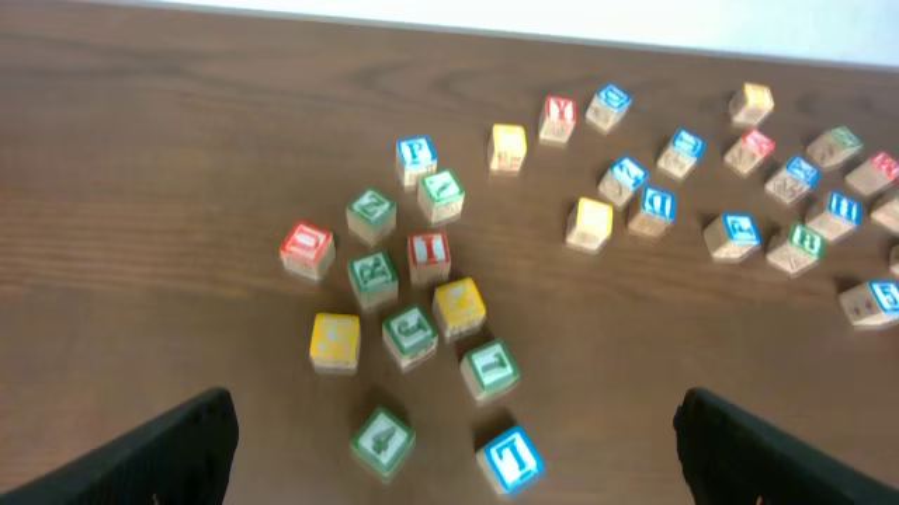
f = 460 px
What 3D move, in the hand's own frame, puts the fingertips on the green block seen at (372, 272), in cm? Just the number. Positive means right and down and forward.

(-5.9, 9.0, 22.7)

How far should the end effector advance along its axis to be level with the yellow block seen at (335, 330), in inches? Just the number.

7.4

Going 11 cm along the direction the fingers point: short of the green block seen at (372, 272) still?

yes

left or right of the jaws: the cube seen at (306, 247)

left

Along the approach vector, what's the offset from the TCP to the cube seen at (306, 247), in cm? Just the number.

23.8

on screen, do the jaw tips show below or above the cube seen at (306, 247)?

below

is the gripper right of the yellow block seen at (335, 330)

yes

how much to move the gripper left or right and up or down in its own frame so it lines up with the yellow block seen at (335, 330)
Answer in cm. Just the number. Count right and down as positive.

(-8.1, 11.4)

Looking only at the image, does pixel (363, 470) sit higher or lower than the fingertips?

lower

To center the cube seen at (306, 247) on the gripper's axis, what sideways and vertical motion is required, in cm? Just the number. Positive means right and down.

(-10.9, 7.5)

